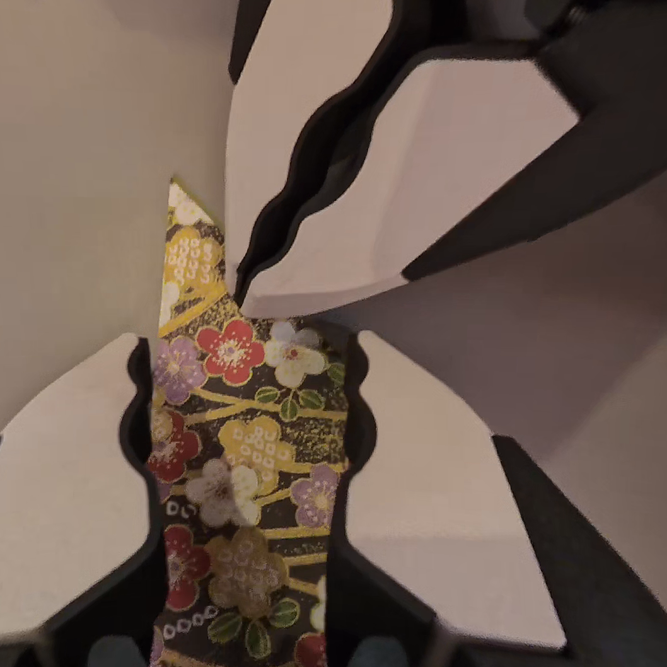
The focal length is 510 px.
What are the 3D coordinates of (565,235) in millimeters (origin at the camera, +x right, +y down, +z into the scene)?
(67, -28, 170)

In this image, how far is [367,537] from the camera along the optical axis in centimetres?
7.2

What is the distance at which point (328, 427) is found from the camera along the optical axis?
0.151 meters

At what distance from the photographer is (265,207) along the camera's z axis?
12.5 cm

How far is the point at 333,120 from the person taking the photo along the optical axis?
4.60 inches

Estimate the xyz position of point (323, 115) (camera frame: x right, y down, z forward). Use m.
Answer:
(-0.004, -0.045, 0.113)

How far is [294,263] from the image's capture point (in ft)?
0.413

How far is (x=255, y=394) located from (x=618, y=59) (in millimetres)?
109

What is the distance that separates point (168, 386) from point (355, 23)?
0.335 ft

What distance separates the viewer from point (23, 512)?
6.7 cm

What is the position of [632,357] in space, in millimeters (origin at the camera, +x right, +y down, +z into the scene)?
(84, 8, 164)

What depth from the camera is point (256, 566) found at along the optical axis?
13.7 centimetres

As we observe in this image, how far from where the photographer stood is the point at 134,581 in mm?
62

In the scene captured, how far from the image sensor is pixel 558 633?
0.063 metres
